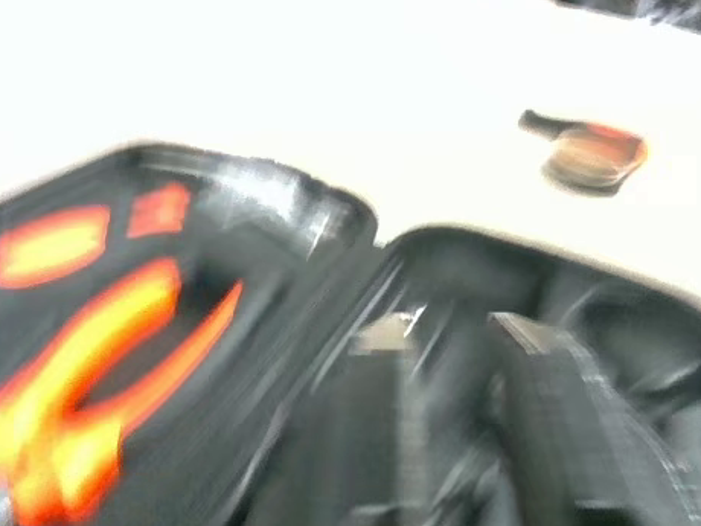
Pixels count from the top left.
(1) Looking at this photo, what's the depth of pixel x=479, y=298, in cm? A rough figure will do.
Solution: 22 centimeters.
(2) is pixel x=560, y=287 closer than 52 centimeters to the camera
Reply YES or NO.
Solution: YES
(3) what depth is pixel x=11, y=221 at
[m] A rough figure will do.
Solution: Around 0.21 meters.
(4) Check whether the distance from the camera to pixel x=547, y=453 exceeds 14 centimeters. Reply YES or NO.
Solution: NO
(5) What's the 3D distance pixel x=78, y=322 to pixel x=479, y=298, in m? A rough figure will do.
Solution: 0.13 meters
